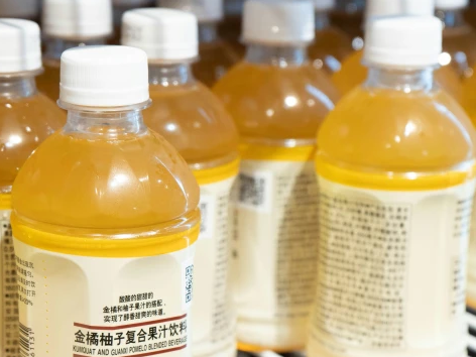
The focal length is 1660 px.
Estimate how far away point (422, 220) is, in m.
0.68
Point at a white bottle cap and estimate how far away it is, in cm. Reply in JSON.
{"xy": [104, 77], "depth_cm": 59.0}
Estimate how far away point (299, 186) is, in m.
0.72
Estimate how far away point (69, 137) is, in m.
0.61
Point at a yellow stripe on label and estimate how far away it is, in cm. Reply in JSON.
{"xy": [102, 243], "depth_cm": 59.2}
